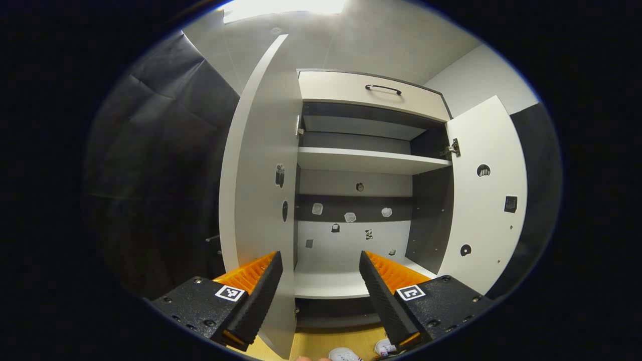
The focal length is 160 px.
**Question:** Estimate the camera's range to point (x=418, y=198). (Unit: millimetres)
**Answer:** 521 millimeters

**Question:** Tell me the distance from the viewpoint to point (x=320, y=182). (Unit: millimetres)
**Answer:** 576 millimeters

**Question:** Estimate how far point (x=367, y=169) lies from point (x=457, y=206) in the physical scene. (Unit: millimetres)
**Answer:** 325 millimeters

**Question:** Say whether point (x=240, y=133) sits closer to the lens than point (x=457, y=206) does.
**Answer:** yes

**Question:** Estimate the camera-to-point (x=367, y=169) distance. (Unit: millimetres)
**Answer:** 527 millimeters

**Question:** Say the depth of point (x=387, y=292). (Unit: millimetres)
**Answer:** 64 millimeters

